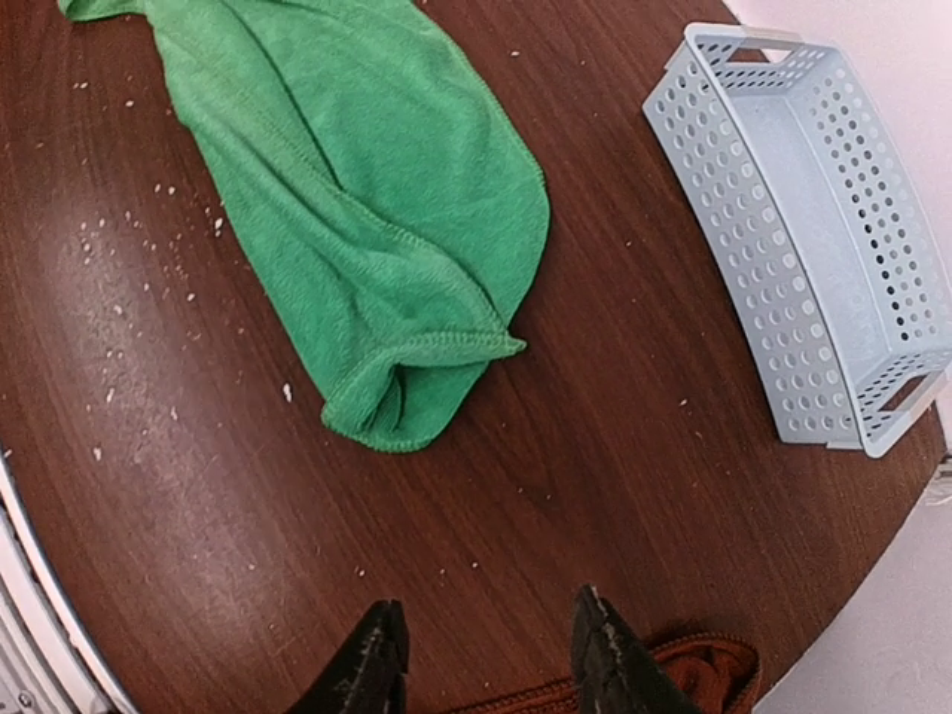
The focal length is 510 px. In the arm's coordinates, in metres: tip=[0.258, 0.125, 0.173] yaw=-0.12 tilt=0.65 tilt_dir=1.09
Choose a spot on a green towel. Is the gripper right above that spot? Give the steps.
Green towel: pixel (378, 182)
Where the gripper would land: (408, 520)
Error right in the image ≈ -0.020 m
Error up in the image ≈ 0.185 m
Image right, in the arm's axes = (cos(yaw), sin(yaw)) = (cos(-0.12), sin(-0.12)) = (0.993, -0.120)
Image up, in the arm's axes = (-sin(yaw), cos(yaw)) = (0.120, 0.993)
Move = error right × image right + error up × image up = -0.020 × (0.993, -0.120) + 0.185 × (0.120, 0.993) = (0.002, 0.186) m
Goal = tip + move = (0.258, 0.125) + (0.002, 0.186) = (0.260, 0.311) m
Distance to move = √(0.002² + 0.186²) = 0.186 m
Lined up (within 0.02 m)? 0.186 ≥ 0.02, so no
